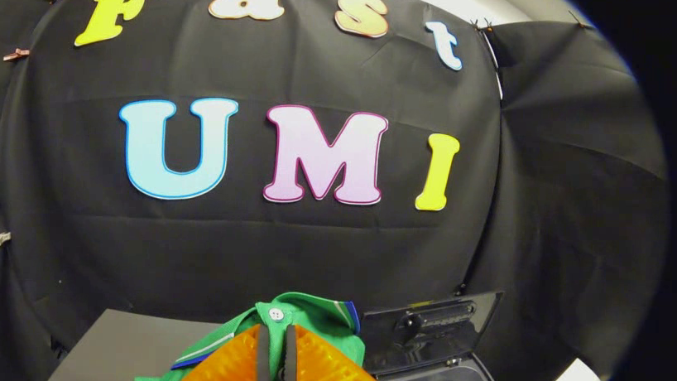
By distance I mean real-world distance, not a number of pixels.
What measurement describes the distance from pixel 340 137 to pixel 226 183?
0.354m

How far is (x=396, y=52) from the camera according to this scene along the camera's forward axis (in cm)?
78.8

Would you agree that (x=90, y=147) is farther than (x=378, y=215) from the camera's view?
No

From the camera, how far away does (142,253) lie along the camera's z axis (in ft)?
1.947

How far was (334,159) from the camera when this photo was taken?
2.513ft

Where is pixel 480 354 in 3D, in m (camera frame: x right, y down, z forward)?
(0.418, 0.467, 0.496)

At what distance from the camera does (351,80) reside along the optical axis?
0.747 meters

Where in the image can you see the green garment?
(308,316)

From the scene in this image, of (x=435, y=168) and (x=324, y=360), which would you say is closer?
(x=324, y=360)

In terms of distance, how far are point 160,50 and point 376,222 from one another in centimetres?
88.5

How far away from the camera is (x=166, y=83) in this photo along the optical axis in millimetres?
543

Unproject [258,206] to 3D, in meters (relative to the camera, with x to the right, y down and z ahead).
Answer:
(-0.220, 0.050, 0.714)

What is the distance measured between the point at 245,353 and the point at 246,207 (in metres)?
0.646

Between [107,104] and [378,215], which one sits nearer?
[107,104]

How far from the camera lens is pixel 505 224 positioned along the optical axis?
0.943m

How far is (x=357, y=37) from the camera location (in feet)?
2.408

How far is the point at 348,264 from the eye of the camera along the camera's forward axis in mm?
839

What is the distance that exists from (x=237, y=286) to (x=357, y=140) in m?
0.622
